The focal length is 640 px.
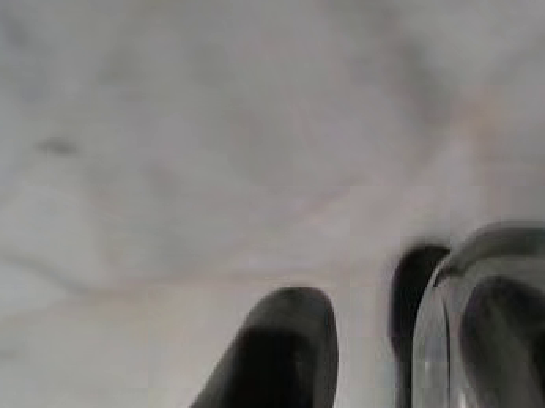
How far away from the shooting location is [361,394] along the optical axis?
24.36 inches

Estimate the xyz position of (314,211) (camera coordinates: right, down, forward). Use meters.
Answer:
(0.042, 0.008, 0.640)

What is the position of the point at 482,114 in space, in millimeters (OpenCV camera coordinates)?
(202, -87, 612)

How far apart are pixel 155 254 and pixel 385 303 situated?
0.24 m

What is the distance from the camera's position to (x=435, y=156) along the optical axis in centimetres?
61.9

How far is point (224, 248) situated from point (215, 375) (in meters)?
0.58

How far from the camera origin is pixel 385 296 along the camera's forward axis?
0.62m

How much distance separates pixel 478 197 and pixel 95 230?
0.40 m

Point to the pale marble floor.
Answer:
(128, 118)

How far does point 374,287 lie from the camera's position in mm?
622

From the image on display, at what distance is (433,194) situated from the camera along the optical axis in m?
0.62

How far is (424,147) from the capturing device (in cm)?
62.2

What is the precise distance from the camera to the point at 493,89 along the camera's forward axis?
0.61 m

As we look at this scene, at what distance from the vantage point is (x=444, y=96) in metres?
0.62
